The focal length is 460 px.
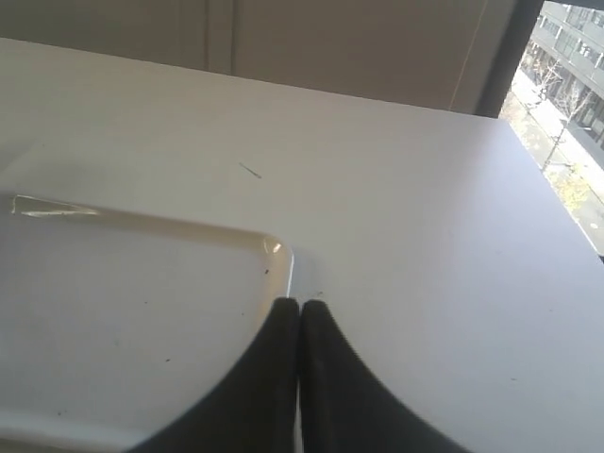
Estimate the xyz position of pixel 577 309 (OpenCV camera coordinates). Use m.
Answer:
(0.216, 0.080, 0.368)

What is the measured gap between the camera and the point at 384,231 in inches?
16.68

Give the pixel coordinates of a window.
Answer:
(566, 105)

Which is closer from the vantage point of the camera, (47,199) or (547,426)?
(547,426)

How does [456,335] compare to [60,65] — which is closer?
[456,335]

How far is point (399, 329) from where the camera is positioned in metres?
0.327

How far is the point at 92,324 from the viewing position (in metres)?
0.305

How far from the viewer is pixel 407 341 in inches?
12.59

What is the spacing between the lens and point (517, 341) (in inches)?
13.02

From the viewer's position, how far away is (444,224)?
17.52 inches

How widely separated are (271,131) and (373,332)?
317 mm

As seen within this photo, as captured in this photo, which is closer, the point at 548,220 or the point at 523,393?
the point at 523,393

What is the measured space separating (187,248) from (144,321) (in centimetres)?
7.9

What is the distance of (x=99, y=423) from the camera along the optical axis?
0.252 m

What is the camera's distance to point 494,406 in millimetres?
284

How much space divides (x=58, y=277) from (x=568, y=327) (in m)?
0.375

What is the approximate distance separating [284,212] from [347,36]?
42.4 cm

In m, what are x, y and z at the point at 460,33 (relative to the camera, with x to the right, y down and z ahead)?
(0.250, -0.274, 0.739)
